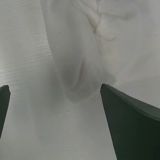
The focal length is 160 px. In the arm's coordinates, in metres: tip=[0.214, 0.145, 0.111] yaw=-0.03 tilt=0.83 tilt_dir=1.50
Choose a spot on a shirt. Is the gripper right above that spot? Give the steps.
Shirt: at (82, 78)
Going straight down, the gripper lands at: (54, 76)
Gap right in the picture ≈ 0.042 m
Gap up in the picture ≈ -0.004 m
Picture right, in the arm's axes = (cos(yaw), sin(yaw)) = (cos(-0.03), sin(-0.03)) = (1.000, -0.030)
Picture up, in the arm's axes = (-sin(yaw), cos(yaw)) = (0.030, 1.000)
Move = gap right · picture right + gap up · picture up = 0.042 · (1.000, -0.030) + (-0.004) · (0.030, 1.000) = (0.042, -0.005) m
Goal = tip + move = (0.214, 0.145) + (0.042, -0.005) = (0.256, 0.140) m
Distance to move = √(0.042² + (-0.005)²) = 0.042 m
Lined up (within 0.02 m)? 0.042 ≥ 0.02, so no
